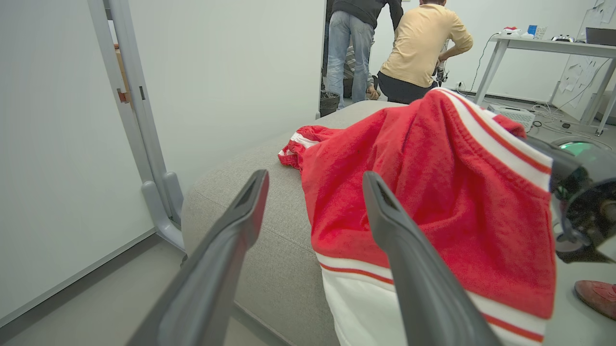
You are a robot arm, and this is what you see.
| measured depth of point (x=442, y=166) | 13.4cm |
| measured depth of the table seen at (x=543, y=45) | 192.9cm |
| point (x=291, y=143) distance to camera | 48.2cm |
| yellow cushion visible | no |
